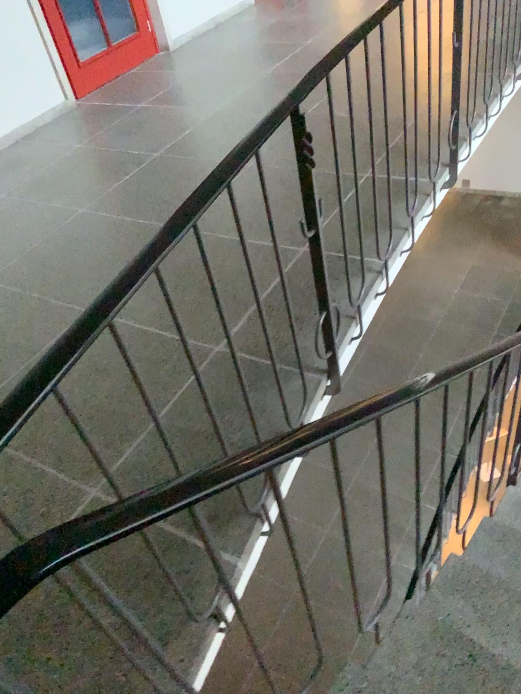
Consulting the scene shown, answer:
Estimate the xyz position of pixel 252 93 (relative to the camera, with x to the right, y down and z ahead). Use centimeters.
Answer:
(-6, -180, 412)

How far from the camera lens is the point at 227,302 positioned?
7.35 ft

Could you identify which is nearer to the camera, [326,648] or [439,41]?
[326,648]

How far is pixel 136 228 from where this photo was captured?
2979 mm

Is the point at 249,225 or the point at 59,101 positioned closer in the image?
the point at 249,225

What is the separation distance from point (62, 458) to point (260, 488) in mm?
766

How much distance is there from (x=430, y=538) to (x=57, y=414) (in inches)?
50.7

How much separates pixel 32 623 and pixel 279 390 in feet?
3.08

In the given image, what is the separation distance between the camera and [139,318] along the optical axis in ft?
7.11

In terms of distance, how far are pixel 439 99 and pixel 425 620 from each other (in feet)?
7.46

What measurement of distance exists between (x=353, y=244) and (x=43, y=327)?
1.37 metres

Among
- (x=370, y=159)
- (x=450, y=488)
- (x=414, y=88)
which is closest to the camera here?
(x=450, y=488)

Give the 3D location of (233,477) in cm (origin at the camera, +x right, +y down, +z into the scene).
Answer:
(-4, 18, 81)

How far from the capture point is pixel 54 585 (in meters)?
1.46

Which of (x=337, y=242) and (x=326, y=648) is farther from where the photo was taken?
(x=337, y=242)

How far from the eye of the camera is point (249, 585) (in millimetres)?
1102

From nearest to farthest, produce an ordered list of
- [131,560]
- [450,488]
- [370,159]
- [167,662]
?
[167,662], [131,560], [450,488], [370,159]

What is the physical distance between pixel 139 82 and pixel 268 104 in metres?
1.51

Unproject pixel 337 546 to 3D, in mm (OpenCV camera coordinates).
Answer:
(171, 443, 1298)

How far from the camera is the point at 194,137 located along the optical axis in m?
3.71

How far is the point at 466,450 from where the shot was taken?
6.07ft

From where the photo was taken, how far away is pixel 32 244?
3.00 m

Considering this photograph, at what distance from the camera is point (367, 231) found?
2502 mm
